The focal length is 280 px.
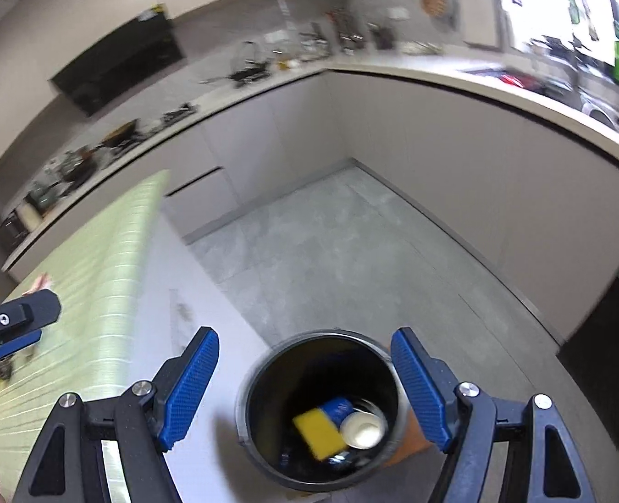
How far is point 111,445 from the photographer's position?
6.14 inches

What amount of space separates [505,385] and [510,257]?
19.40 inches

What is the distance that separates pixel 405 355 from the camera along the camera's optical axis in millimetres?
99

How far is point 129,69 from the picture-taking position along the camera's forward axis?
136.8 centimetres

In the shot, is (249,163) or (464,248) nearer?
(464,248)

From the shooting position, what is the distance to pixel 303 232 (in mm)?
1683

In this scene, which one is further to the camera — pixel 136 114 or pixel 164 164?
pixel 136 114

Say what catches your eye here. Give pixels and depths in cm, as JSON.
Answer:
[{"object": "brown board", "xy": [416, 439], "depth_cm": 45.1}]

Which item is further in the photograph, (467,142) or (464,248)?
(464,248)

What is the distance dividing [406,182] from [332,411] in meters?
1.277

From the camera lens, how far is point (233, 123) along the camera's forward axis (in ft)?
5.056

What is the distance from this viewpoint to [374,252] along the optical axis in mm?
1407

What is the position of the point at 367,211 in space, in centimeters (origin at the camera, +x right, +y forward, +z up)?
(34.2, 164.6, 23.7)

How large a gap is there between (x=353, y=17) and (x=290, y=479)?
252.6 cm

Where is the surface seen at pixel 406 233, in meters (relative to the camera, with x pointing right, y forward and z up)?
(0.508, 1.429, 0.095)

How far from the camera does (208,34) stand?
1512mm

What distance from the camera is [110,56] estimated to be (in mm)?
1159

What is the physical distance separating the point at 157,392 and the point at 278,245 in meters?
1.599
